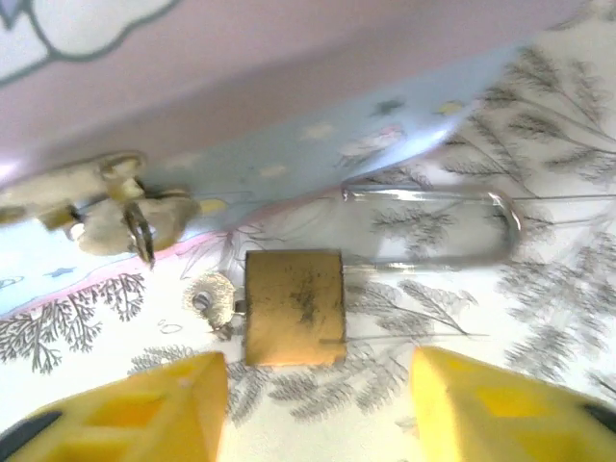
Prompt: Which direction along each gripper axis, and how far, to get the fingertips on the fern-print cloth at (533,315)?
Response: 2.4 inches right, 0.1 inches up and 0.6 inches forward

